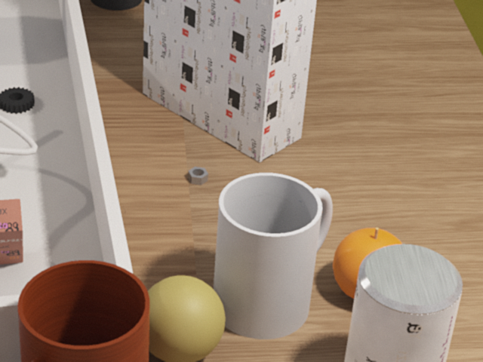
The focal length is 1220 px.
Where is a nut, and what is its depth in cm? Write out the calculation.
Location: (198, 176)
Edge pixels: (188, 176), (207, 176)
Size in the image = 207 - 188 = 19 px
True size: about 1.8 cm
Depth = focal length * true size / size in the image = 1220 * 1.8 / 19 = 115.6 cm
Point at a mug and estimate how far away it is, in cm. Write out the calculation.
Location: (266, 263)
Edge pixels: (244, 335), (283, 175)
Size in the image = sqrt((283 - 244)^2 + (335 - 175)^2) = 165 px
True size: about 13.0 cm
Depth = focal length * true size / size in the image = 1220 * 13.0 / 165 = 96.1 cm
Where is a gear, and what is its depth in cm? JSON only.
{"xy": [16, 100], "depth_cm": 119.0}
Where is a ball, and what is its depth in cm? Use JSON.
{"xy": [184, 319], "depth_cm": 89.4}
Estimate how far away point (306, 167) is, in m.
1.15
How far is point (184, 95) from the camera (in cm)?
118.9
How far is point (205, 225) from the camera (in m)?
1.07
